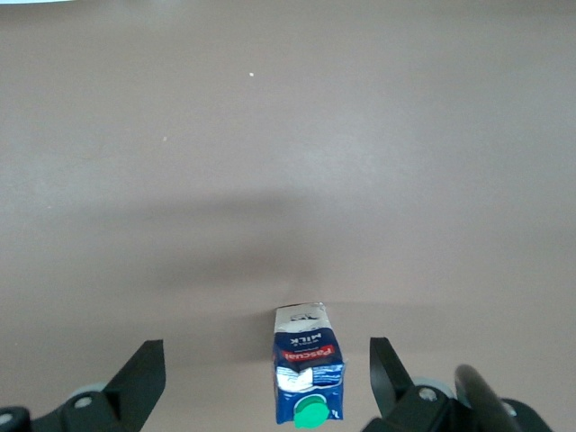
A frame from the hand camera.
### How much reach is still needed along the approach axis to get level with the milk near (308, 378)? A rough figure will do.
16 cm ahead.

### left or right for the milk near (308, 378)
The milk near (308, 378)? right.

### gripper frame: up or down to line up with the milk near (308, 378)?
Move down.

